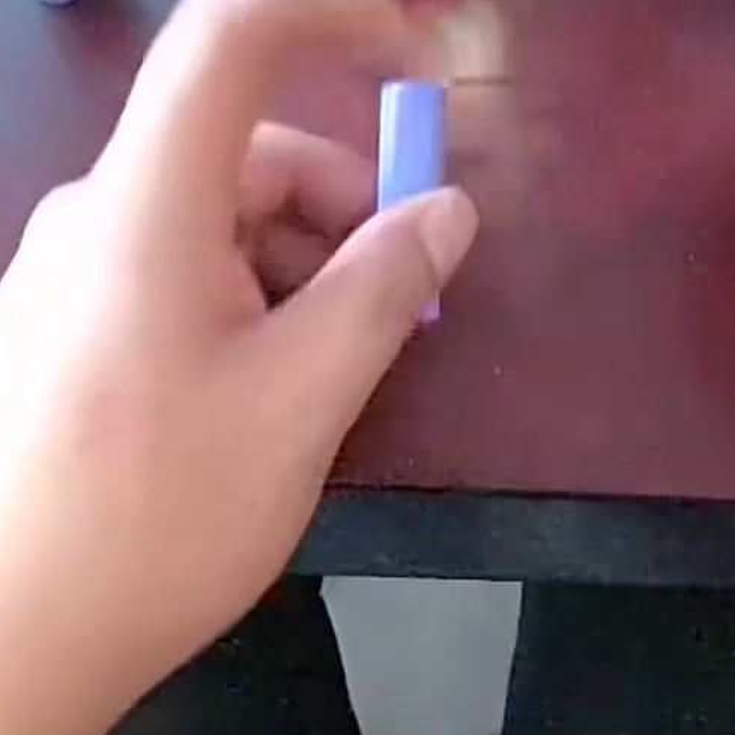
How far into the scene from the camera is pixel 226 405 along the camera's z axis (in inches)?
6.81

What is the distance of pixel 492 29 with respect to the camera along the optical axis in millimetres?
258

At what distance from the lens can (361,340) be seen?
0.620 ft

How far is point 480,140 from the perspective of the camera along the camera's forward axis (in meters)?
0.254

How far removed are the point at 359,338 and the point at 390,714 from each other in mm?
903

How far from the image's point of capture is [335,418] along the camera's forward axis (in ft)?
0.614

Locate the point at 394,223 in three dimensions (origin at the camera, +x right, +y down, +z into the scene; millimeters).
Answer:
(5, -28, 193)

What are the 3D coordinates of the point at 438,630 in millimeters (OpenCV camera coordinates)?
(72, 271, 1051)

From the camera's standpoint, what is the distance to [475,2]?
259 mm

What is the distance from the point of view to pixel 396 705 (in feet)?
3.349

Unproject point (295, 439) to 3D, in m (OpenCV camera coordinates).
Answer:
(-0.013, 0.013, 0.182)

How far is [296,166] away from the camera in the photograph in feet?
0.680

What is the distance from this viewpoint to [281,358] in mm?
180

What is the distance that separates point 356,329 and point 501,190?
88 millimetres
